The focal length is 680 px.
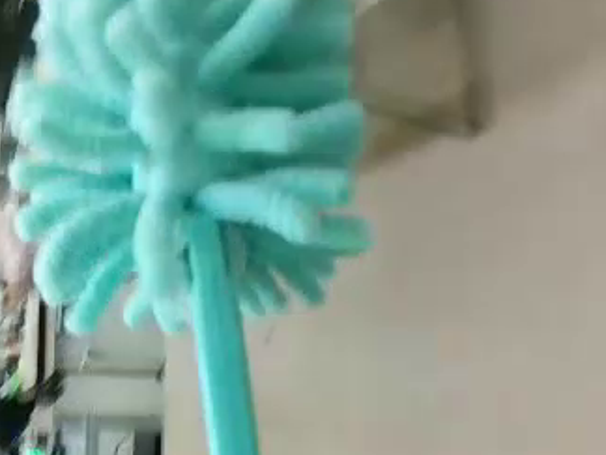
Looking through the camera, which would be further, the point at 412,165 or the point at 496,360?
the point at 412,165

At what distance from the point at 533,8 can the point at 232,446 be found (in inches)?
21.65

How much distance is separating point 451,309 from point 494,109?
187mm

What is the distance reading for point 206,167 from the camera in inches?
5.12

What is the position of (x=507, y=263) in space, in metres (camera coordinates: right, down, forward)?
(0.175, 0.027, 0.557)

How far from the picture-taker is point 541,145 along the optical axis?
1.781 ft

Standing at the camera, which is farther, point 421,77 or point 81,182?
point 421,77

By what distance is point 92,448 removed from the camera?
2359 millimetres

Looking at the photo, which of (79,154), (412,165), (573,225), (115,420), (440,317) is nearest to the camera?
(79,154)

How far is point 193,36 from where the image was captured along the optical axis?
133 mm

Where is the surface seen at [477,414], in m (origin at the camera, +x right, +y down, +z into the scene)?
(0.155, 0.158, 0.559)

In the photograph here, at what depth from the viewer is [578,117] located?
20.09 inches

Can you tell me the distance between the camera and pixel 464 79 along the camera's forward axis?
63.1 cm

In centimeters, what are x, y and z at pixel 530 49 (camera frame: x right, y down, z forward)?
(20.0, -15.9, 56.1)

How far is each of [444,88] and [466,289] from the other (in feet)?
0.662

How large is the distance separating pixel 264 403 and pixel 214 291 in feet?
2.585

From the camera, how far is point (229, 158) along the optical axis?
0.132 m

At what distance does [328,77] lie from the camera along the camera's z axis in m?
0.144

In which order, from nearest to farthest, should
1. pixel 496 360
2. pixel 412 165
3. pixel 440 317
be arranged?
pixel 496 360 < pixel 440 317 < pixel 412 165

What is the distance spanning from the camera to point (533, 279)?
0.532m

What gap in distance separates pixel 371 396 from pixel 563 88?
36.5cm

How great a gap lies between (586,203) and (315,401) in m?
0.416

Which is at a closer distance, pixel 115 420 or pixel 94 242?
pixel 94 242
